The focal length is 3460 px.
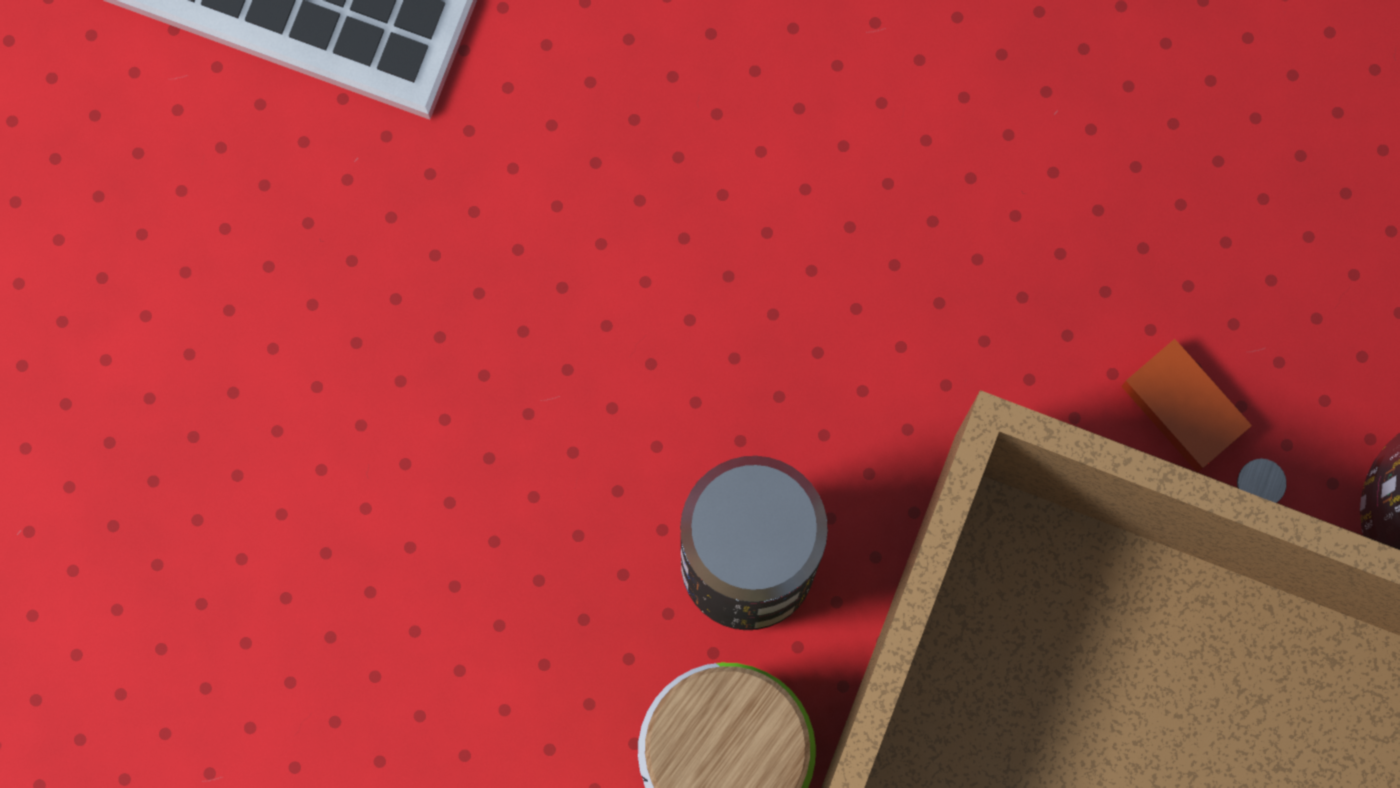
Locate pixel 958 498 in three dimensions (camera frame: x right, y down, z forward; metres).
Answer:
(0.094, 0.038, 1.260)

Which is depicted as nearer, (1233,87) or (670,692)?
(670,692)

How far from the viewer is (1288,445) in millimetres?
1384

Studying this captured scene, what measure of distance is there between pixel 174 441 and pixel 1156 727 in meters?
0.406

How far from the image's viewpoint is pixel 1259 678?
136.7 cm

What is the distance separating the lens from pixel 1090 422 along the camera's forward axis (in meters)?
1.385

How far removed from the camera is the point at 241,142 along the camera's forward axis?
1.401 meters

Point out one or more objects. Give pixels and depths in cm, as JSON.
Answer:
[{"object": "coin", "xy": [1262, 479], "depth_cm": 138.0}, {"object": "block", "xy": [1186, 405], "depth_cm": 137.1}]

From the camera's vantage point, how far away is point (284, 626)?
1.372m

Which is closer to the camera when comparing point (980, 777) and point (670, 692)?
point (670, 692)

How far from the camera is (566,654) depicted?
4.497 ft

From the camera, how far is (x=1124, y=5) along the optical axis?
4.630ft

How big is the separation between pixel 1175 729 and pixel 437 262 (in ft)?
1.142

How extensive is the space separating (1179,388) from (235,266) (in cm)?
38.1

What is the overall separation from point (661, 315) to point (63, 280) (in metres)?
0.241

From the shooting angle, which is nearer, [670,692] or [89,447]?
[670,692]

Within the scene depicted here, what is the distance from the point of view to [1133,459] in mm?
1262

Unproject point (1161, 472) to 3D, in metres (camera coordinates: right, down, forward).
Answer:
(0.168, 0.029, 1.261)
